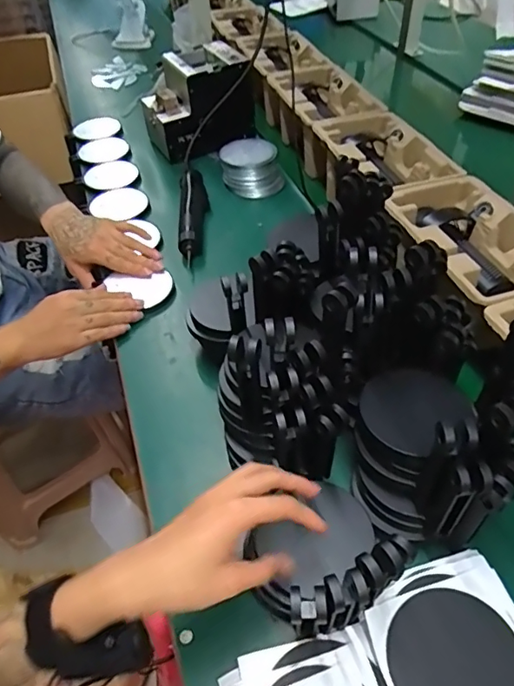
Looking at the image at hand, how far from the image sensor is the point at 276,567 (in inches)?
14.44

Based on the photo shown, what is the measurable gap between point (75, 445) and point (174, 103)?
916mm

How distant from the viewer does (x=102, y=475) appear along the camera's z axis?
4.076ft

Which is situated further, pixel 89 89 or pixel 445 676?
pixel 89 89

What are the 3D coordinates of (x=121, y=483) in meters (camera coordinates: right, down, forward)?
(-0.341, 0.352, 1.263)

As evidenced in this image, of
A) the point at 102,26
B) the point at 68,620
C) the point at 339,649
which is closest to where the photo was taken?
the point at 68,620

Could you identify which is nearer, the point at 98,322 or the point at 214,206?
the point at 98,322

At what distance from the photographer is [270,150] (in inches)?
33.74

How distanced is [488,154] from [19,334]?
128.0 cm

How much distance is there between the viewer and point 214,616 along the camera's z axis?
1.378ft

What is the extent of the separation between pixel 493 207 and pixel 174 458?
0.498 metres

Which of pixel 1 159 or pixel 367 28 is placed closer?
pixel 1 159

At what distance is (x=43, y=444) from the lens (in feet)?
4.508

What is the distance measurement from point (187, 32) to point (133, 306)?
0.794m

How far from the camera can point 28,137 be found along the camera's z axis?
114.1 cm

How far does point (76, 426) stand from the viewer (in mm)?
1365

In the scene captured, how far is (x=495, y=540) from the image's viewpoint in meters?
0.436

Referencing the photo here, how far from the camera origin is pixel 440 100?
4.572 feet

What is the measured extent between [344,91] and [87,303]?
619 millimetres

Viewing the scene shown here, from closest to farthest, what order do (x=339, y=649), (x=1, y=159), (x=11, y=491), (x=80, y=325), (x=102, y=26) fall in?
(x=339, y=649) → (x=80, y=325) → (x=1, y=159) → (x=11, y=491) → (x=102, y=26)

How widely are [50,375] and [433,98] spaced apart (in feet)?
4.044

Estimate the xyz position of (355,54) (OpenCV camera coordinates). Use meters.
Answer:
(0.310, -0.909, 1.585)

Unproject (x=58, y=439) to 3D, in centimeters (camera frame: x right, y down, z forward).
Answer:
(-54.0, 26.4, 137.1)
